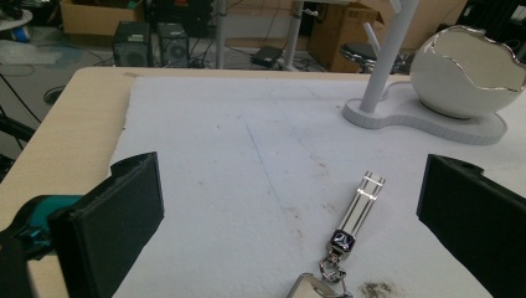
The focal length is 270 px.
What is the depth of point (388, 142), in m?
0.33
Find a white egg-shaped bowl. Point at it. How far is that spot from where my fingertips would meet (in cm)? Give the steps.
Where the fingertips would meet: at (286, 166), depth ≈ 11.4 cm
White egg-shaped bowl: at (490, 73), depth ≈ 38.5 cm
Ahead = object depth - fingertip depth = 38.5 - 11.4 = 27.1 cm
Right of the fingertips ≈ 31.8 cm
Down from the fingertips ≈ -11.6 cm
Straight-line distance = √(ahead² + right² + down²) = √(27.1² + 31.8² + (-11.6)²) = 43.4 cm
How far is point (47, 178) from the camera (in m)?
0.24
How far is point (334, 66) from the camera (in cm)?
230.7
